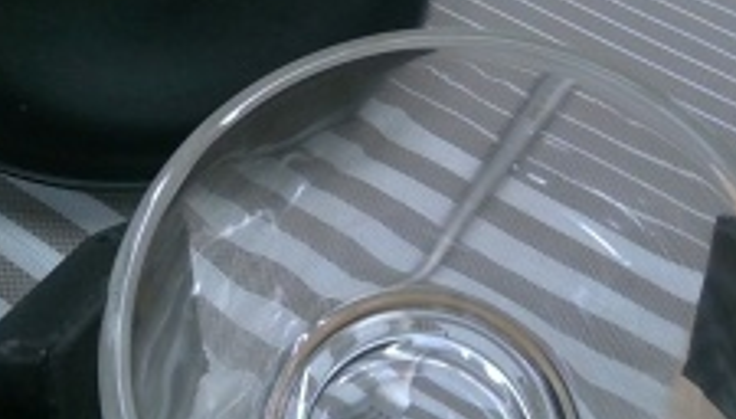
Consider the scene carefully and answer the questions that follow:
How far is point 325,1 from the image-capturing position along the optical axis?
0.292 metres

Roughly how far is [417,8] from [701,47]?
0.433 ft

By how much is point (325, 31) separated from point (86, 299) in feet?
0.739

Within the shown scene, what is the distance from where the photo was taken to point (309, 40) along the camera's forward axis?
0.282 m

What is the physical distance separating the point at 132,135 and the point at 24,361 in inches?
7.90

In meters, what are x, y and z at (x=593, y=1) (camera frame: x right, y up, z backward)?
(0.101, 0.093, -0.316)

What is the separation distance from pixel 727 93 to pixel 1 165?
277 millimetres

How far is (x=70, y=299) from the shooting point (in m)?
0.075

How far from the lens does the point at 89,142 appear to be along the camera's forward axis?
0.817 ft

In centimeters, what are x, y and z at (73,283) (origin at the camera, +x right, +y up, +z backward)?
(-3.2, -0.8, -7.8)

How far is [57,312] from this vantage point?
2.86 inches

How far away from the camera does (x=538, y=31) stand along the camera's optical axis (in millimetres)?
305

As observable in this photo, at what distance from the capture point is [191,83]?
26.9 centimetres

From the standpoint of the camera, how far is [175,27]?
283 millimetres

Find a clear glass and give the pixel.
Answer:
(472,328)
